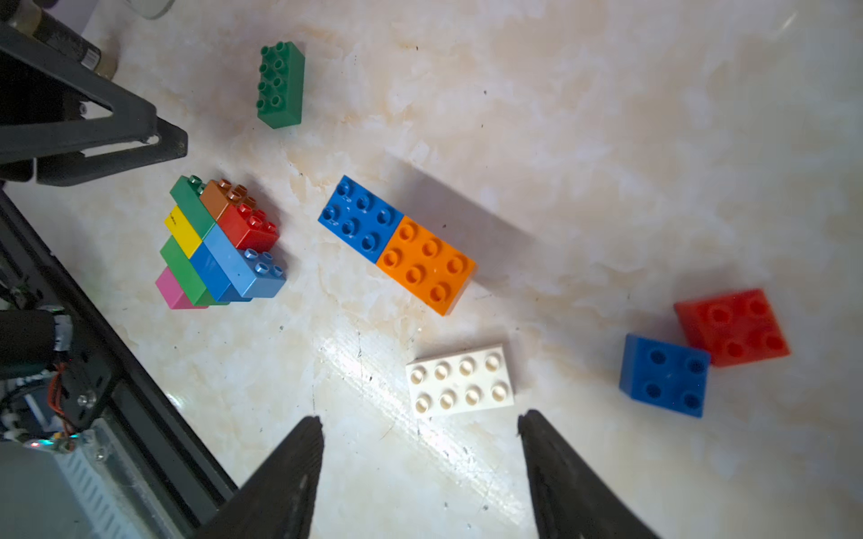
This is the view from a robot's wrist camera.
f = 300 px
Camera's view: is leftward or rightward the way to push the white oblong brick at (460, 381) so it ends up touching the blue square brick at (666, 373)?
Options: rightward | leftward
rightward
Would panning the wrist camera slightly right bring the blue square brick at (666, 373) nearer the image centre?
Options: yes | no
yes
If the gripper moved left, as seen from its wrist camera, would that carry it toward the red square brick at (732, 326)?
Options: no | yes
no
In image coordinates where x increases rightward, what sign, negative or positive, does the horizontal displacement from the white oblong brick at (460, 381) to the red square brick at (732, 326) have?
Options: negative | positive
positive
